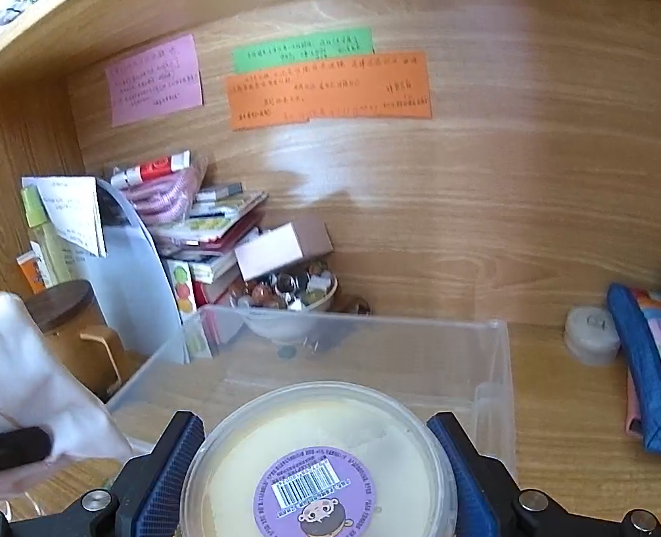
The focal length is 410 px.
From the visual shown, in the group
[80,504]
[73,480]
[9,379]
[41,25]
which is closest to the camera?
[80,504]

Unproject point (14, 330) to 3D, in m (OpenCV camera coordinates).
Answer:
(-0.142, 0.023, 0.140)

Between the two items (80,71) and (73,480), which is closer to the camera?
(73,480)

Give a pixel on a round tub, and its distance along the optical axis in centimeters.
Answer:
[319,506], 8.1 centimeters

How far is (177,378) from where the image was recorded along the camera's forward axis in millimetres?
307

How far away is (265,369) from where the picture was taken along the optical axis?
0.359 metres

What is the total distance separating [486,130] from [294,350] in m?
0.264

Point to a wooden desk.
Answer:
(614,513)

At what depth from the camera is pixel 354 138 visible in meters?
0.385

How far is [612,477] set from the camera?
214mm

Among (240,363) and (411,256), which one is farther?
(411,256)

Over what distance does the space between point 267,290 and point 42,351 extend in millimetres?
249

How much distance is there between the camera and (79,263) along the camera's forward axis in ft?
1.350

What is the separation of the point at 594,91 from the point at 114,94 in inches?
21.10

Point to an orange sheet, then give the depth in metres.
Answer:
(328, 91), 0.371 metres

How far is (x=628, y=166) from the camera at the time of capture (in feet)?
0.977

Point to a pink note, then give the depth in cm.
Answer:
(153, 87), 42.1 cm

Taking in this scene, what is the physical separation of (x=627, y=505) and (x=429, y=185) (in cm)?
32.6

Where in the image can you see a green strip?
(301, 49)

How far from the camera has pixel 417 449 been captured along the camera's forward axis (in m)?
0.088

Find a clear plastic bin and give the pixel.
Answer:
(496, 361)

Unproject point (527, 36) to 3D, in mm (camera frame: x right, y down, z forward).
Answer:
(174, -210, 286)

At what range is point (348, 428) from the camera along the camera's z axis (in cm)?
9.5
